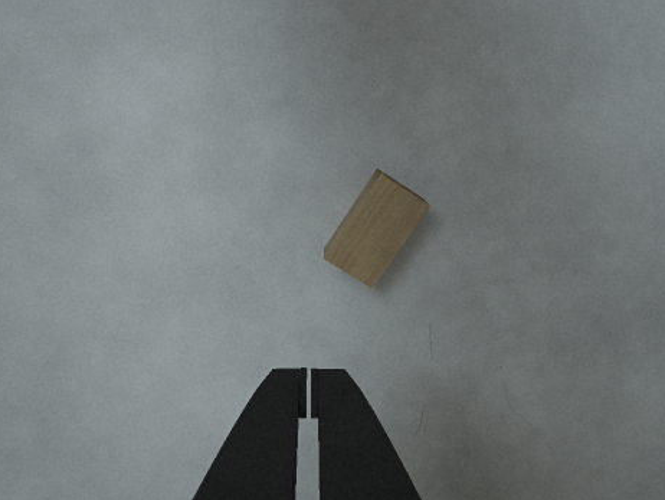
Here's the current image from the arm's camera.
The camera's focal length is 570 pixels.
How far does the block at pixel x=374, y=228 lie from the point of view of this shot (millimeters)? Close to 252 millimeters.
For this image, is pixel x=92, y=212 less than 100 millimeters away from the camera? no
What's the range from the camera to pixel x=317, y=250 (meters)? Roughly 0.274 meters.
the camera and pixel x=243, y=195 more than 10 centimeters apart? yes
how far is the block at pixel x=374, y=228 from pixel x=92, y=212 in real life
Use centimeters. Approximately 13.2 centimeters.
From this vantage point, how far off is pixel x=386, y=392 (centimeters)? I'd say 29.5 centimeters.
